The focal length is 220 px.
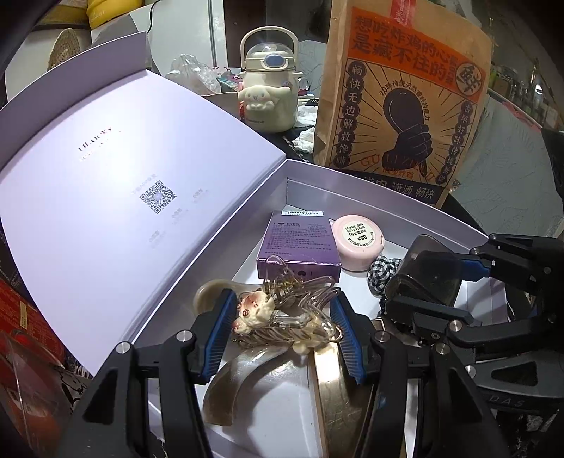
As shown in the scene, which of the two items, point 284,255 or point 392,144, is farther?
point 392,144

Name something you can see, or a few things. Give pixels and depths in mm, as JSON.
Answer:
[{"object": "purple carton", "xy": [300, 247], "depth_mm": 139}, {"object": "brown paper bag", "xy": [405, 99], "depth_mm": 127}, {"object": "cream character bottle", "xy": [270, 92], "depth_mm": 267}, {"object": "open lavender box", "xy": [353, 183], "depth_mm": 175}]

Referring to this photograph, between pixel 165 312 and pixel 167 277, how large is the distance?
21 mm

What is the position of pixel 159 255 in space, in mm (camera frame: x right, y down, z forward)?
(-70, 10, 110)

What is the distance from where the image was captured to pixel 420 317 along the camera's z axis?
93mm

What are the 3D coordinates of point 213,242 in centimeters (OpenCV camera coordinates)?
(-4.2, 0.2, 13.2)

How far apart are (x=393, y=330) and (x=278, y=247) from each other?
0.11 m

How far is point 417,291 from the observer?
0.10 m

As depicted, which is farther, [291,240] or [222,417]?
[291,240]

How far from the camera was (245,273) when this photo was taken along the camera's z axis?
17.4cm

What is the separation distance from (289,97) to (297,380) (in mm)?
348

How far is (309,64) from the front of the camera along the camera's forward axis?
52.8cm

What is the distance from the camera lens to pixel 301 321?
9.5 centimetres

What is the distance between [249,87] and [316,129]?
0.472 ft

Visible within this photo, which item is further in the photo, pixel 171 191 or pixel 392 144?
pixel 392 144

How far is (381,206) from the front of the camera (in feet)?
0.57

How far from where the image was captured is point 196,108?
0.538 feet

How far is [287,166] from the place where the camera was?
0.626 feet
